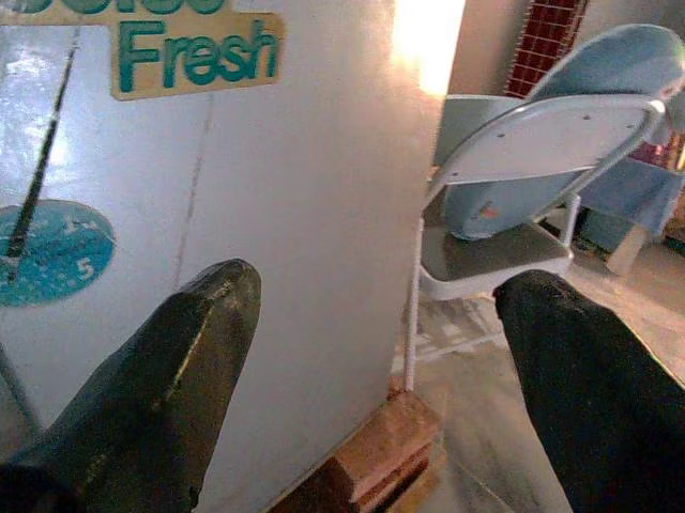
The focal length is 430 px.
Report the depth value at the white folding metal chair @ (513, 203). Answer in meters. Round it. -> 0.84 meters or so.
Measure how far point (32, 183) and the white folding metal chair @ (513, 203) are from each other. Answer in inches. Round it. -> Straight line: 31 inches.
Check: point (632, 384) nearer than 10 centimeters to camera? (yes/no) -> Yes.
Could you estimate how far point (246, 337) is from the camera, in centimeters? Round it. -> I'd estimate 10 centimeters.
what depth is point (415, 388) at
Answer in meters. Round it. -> Depth: 1.04 meters.
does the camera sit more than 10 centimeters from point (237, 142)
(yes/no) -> Yes.
